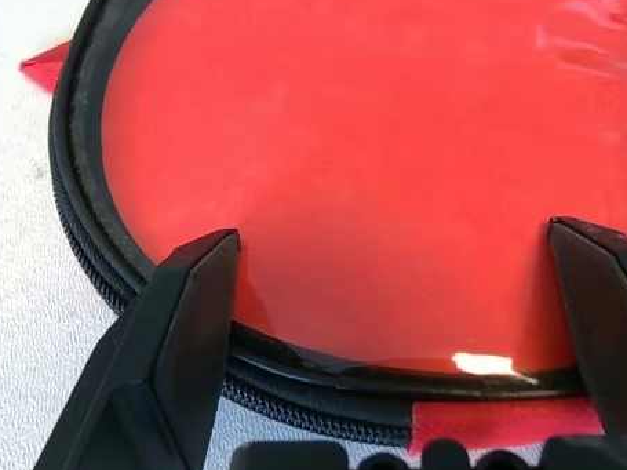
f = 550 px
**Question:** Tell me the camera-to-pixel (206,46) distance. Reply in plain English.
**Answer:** Close to 158 millimeters.

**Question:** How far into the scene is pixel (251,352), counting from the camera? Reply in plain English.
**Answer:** Looks like 115 millimeters.

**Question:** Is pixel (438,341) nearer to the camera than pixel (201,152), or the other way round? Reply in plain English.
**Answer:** Closer: pixel (438,341)

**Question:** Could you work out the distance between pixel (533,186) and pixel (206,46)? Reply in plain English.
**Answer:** It's about 99 millimeters.

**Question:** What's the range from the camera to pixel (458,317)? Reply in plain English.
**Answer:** 113 millimeters.

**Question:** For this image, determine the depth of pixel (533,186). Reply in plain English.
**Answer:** Maybe 125 millimeters.

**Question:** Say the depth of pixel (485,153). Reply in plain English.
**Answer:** Somewhere near 131 millimeters.

